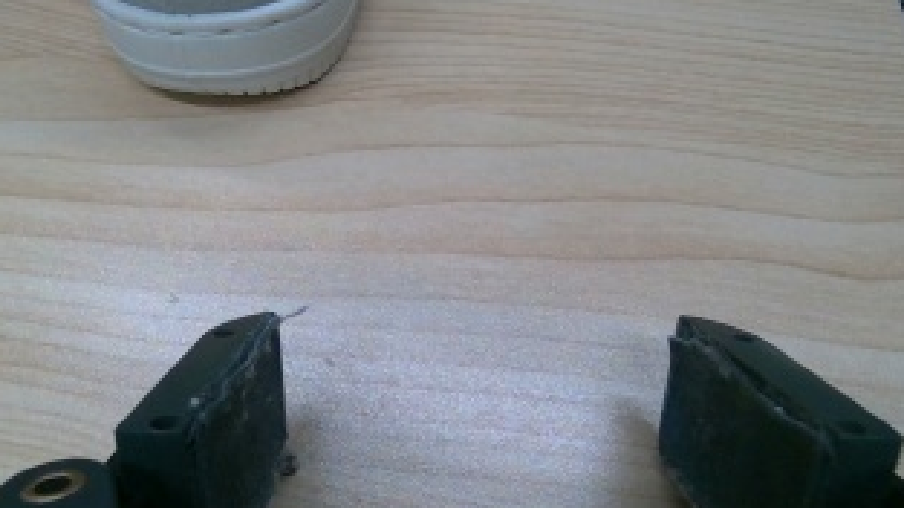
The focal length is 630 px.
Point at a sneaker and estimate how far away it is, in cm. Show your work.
Location: (223, 41)
Opposite edges: (111, 44), (345, 44)
Apparent span = 345 - 111 = 234 px
Physical span: about 5.0 cm
Depth = focal length * physical span / apparent span = 630 * 5.0 / 234 = 13.5 cm
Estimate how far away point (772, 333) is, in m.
0.117
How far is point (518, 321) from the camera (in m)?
0.117
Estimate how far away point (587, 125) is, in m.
0.142
